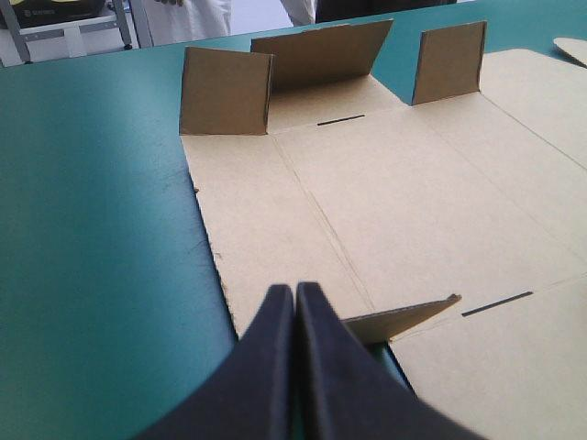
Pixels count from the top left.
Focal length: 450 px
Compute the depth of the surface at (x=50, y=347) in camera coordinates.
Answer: 30.6 centimetres.
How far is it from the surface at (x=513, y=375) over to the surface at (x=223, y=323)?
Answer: 18.9 centimetres.
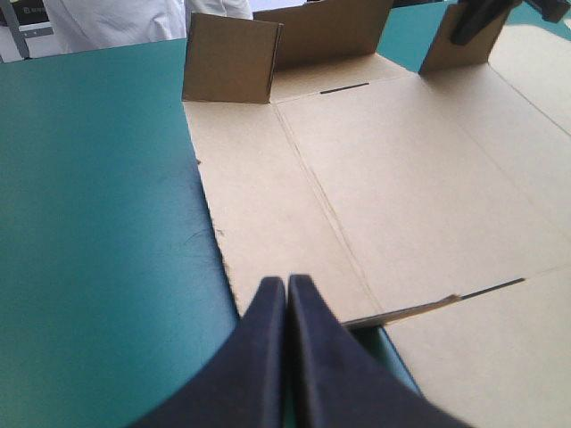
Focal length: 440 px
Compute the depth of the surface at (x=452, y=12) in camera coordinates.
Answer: 46.1 centimetres.
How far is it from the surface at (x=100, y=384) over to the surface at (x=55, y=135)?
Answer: 32.7 centimetres.
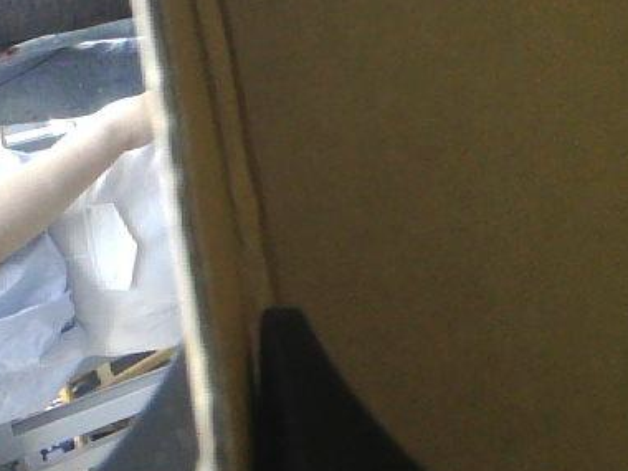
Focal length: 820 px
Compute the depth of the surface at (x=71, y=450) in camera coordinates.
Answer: 198.6 centimetres.
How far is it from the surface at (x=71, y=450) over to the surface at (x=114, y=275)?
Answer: 102.8 centimetres.
